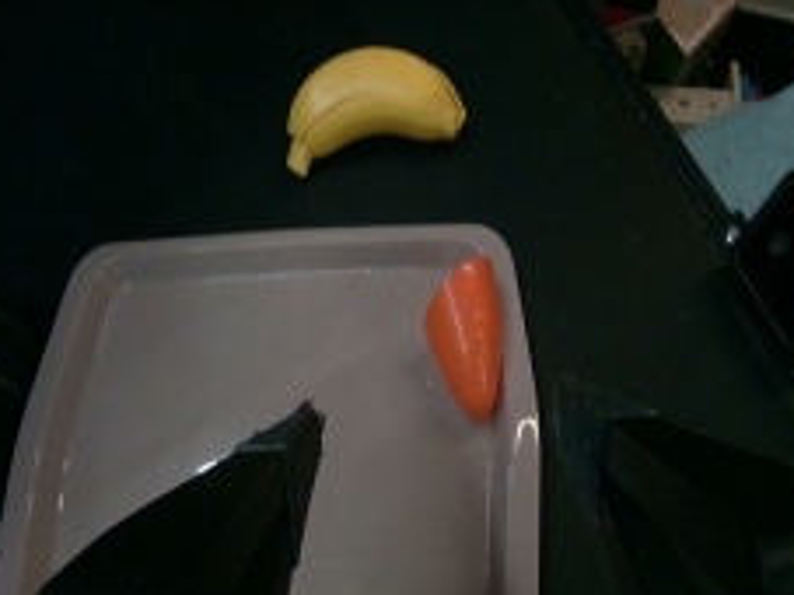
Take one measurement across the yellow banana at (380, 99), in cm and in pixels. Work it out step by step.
Actual span ≈ 9.0 cm
Edges: (287, 124), (449, 81)
Span in pixels = √((449 − 287)² + (124 − 81)²) = 168 px
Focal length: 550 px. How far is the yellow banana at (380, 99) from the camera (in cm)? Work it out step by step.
Distance from the camera = focal length × actual span / span in pixels = 550 × 9.0 / 168 = 29.5 cm
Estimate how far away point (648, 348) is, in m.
0.261
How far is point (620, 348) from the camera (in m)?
0.262
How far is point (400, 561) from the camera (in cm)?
23.1
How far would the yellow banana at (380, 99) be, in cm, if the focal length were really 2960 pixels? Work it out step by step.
Distance from the camera = focal length × actual span / span in pixels = 2960 × 9.0 / 168 = 158.6 cm
